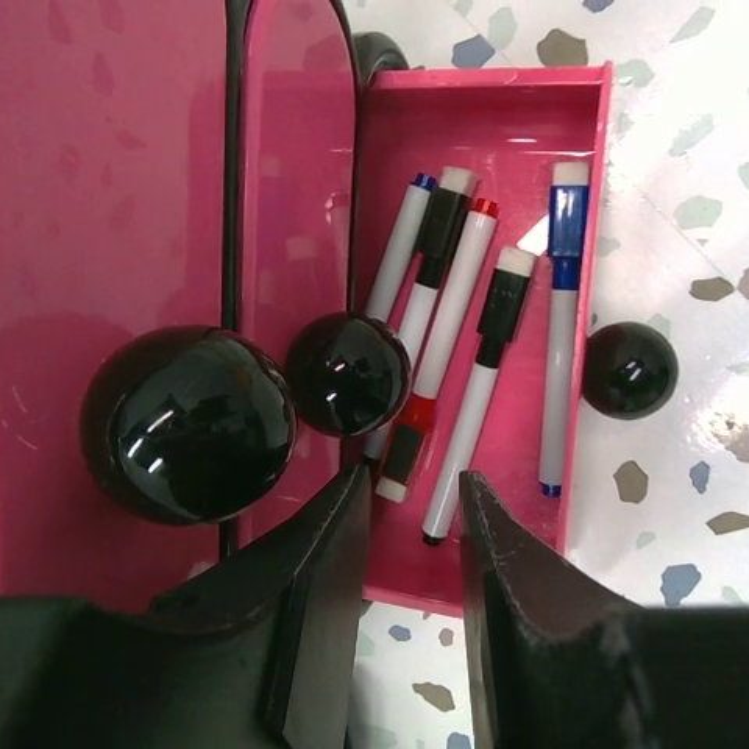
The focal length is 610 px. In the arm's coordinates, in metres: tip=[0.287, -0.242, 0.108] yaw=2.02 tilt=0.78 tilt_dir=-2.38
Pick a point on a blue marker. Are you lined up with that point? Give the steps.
Blue marker: at (570, 178)
Spot straight below the gripper: (479, 427)
Offset right in the picture ~ 0.030 m
Offset up in the picture ~ 0.082 m
Picture right, in the arm's axes = (cos(yaw), sin(yaw)) = (cos(2.02), sin(2.02)) = (-0.434, 0.901)
Picture up, in the arm's axes = (-sin(yaw), cos(yaw)) = (-0.901, -0.434)
Move = offset right * picture right + offset up * picture up = 0.030 * (-0.434, 0.901) + 0.082 * (-0.901, -0.434) = (-0.087, -0.009) m
Target = tip + move = (0.287, -0.242) + (-0.087, -0.009) = (0.200, -0.251) m
Length of the move = sqrt((-0.087)**2 + (-0.009)**2) = 0.087 m
Lined up (within 0.02 m)? 0.087 >= 0.02, so no
